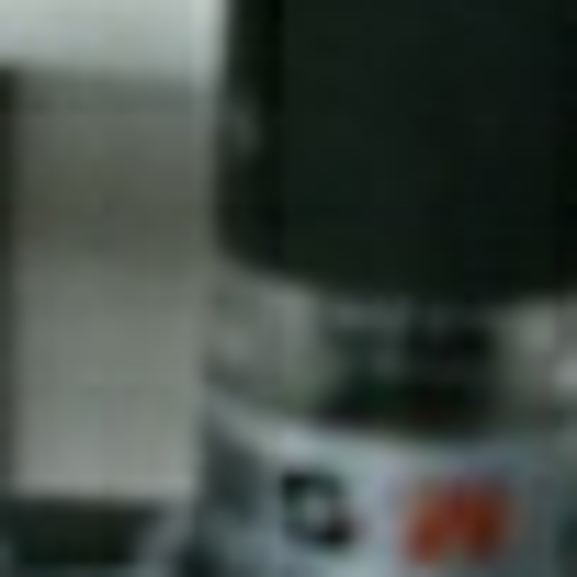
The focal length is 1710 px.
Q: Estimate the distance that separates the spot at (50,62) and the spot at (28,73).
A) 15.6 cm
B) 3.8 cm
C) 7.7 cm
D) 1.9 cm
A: D
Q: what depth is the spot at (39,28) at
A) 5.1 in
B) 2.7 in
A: B
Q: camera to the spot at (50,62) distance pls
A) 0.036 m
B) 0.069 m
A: B
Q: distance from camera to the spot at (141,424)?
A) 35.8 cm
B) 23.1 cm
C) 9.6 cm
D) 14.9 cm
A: C
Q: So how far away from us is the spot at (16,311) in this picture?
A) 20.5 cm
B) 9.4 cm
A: B
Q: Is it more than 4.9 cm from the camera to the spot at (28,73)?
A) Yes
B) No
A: A
